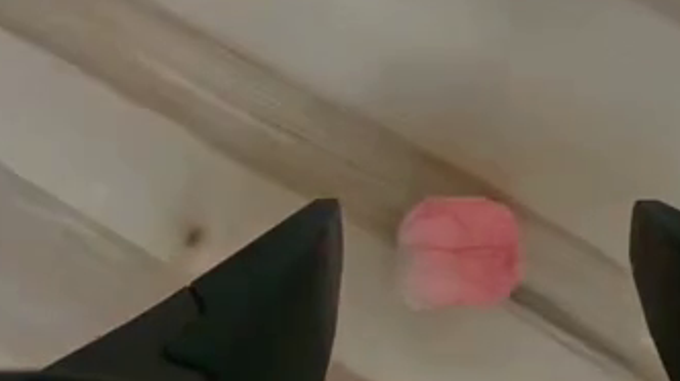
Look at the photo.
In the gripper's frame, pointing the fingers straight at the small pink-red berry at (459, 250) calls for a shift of 0.007 m left and 0.026 m down.
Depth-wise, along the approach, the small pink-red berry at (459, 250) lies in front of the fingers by 0.034 m.
